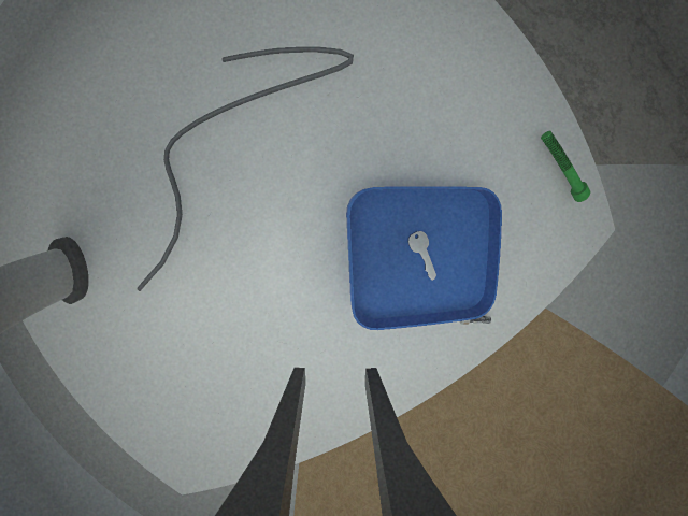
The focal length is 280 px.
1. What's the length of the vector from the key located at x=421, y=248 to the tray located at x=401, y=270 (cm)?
2.8 cm.
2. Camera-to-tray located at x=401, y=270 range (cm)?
25.4 cm.
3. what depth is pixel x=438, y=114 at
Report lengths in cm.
22.5 cm.
